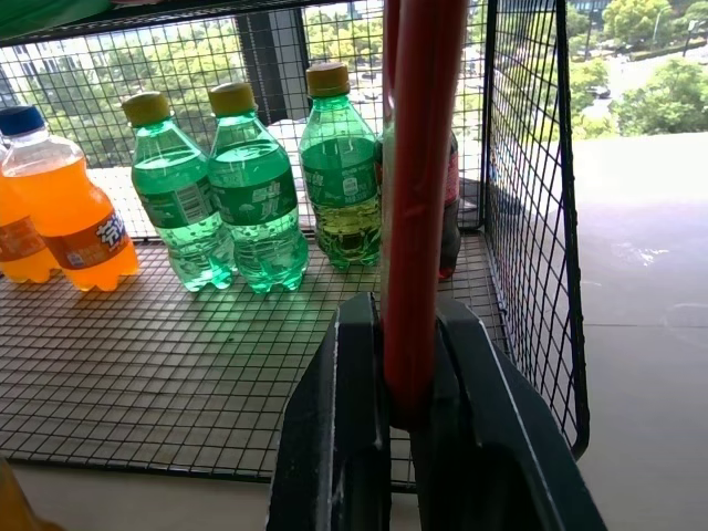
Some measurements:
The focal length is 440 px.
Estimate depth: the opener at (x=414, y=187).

2.2 inches

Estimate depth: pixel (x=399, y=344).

2.4 inches

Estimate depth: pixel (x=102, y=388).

10.7 inches

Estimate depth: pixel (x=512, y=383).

2.6 inches

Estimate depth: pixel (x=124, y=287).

14.8 inches

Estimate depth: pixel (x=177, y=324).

12.7 inches

